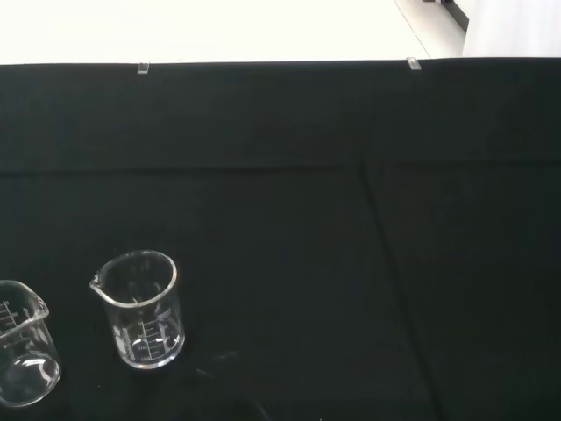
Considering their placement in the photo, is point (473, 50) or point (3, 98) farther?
point (473, 50)

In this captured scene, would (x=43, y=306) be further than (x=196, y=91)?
No

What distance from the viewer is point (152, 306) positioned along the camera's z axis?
0.459 m

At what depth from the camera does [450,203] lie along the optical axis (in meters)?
0.707

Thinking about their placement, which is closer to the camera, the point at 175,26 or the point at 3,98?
the point at 3,98

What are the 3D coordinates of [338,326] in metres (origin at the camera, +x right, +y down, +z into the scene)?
(0.058, 0.119, 0.553)

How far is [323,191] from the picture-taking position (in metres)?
0.719

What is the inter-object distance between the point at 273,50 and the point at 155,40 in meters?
0.596

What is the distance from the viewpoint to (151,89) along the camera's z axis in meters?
0.917

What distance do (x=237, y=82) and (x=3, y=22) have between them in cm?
229.6

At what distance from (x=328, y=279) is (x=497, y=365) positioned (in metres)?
0.189

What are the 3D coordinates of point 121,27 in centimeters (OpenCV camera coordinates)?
(-81.9, -93.7, 274.3)

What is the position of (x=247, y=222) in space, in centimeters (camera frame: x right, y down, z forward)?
(-4.4, 1.3, 66.9)

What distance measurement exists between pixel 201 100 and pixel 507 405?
0.639 m

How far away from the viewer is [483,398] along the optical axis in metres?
0.497

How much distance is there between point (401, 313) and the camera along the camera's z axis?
56.8cm

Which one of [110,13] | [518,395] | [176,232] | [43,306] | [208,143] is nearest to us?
[43,306]

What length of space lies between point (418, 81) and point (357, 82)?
0.362 feet

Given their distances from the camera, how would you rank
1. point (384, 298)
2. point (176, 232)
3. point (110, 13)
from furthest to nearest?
point (110, 13), point (176, 232), point (384, 298)

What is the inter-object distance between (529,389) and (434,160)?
14.40 inches

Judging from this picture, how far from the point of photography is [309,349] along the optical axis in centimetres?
53.2

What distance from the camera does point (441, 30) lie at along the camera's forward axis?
3438 mm

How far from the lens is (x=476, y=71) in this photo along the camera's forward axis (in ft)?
3.257
